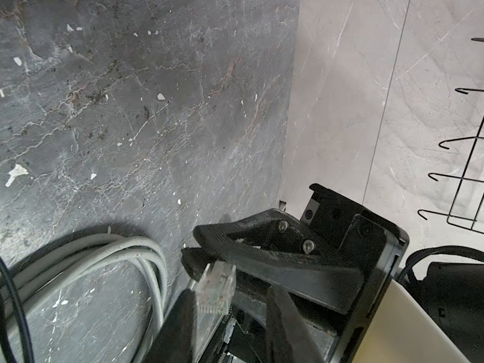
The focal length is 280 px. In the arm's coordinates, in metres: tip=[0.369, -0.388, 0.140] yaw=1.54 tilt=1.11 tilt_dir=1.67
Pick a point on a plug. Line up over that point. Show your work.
Plug: at (215, 289)
Spot straight below the gripper: (12, 209)
Offset right in the image ~ 0.004 m
Offset up in the image ~ 0.001 m
Image right, in the arm's axes = (cos(yaw), sin(yaw)) = (cos(1.54), sin(1.54)) = (0.031, 1.000)
Image up, in the arm's axes = (-sin(yaw), cos(yaw)) = (-1.000, 0.031)
Move = offset right * image right + offset up * image up = 0.004 * (0.031, 1.000) + 0.001 * (-1.000, 0.031) = (-0.001, 0.004) m
Target = tip + move = (0.369, -0.388) + (-0.001, 0.004) = (0.368, -0.384) m
Length of the move = sqrt((-0.001)**2 + 0.004**2) = 0.004 m
Lined up before moving (within 0.02 m)? 0.004 < 0.02, so yes
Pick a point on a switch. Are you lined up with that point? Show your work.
Switch: at (215, 343)
Spot straight below the gripper: (12, 209)
Offset right in the image ~ 0.208 m
Offset up in the image ~ -0.340 m
Image right, in the arm's axes = (cos(yaw), sin(yaw)) = (cos(1.54), sin(1.54)) = (0.031, 1.000)
Image up, in the arm's axes = (-sin(yaw), cos(yaw)) = (-1.000, 0.031)
Move = offset right * image right + offset up * image up = 0.208 * (0.031, 1.000) + (-0.340) * (-1.000, 0.031) = (0.346, 0.197) m
Target = tip + move = (0.369, -0.388) + (0.346, 0.197) = (0.715, -0.191) m
Length of the move = sqrt(0.346**2 + 0.197**2) = 0.398 m
Lined up (within 0.02 m)? 0.398 >= 0.02, so no
